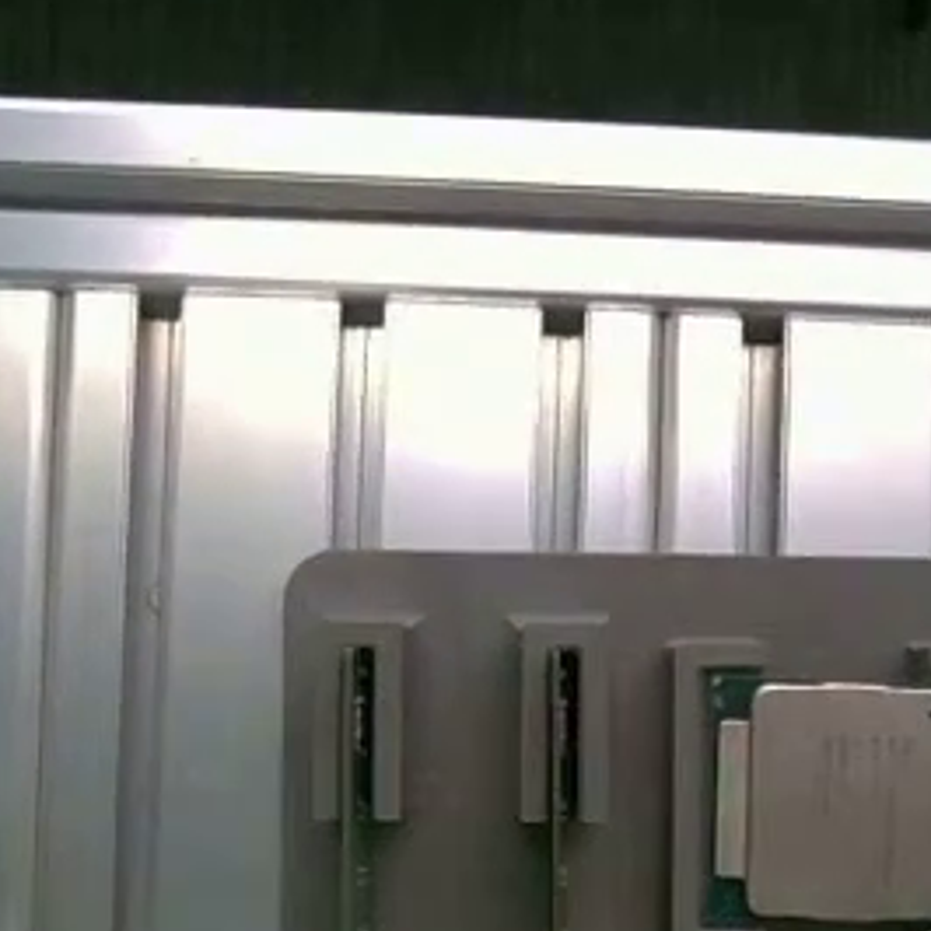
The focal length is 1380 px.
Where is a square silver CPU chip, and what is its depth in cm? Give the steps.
Position in the image: (848, 754)
Endpoints: (848, 922), (855, 687)
Apparent span = sqrt((855 - 848)^2 + (922 - 687)^2) = 235 px
Actual span ≈ 4.3 cm
Distance = focal length * actual span / apparent span = 1380 * 4.3 / 235 = 25.3 cm
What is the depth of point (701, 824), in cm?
25.4
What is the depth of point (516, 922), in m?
0.262
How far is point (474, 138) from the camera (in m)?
0.274
